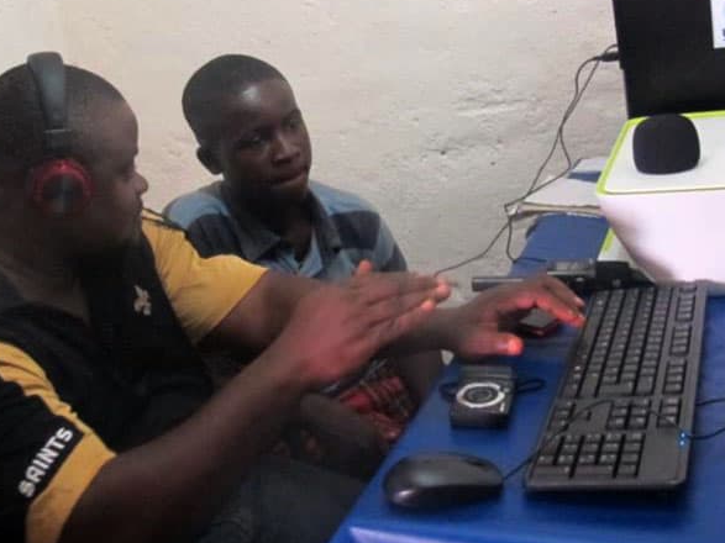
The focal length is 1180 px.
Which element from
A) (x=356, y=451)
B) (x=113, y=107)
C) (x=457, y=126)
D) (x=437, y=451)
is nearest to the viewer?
(x=437, y=451)

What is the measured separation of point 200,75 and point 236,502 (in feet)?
2.81

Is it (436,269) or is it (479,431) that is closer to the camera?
(479,431)

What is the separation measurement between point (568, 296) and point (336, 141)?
1221 millimetres

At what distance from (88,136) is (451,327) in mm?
465

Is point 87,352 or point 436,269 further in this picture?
point 436,269

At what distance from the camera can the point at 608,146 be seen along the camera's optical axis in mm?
2316

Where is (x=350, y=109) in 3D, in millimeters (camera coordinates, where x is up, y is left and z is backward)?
(336, 26, -2445)

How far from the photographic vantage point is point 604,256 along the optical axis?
1.52 m

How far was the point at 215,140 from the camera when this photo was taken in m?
1.87

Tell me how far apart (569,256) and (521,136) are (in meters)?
0.77

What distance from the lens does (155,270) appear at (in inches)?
58.2

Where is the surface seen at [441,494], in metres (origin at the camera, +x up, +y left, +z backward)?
(-0.18, -0.06, -0.94)

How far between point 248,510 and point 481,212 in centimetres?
124

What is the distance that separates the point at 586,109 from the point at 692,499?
4.88 ft

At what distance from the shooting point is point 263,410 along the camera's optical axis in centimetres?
116

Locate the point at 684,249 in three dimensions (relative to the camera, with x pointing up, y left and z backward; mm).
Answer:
(25, -369, -1373)

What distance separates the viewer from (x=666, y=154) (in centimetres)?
139

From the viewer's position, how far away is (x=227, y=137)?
1842 millimetres

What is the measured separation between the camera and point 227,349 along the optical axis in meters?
1.55

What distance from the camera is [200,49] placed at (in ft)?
8.10

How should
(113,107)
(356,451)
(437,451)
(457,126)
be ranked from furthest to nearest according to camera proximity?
(457,126) > (356,451) > (113,107) > (437,451)

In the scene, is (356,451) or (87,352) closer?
(87,352)
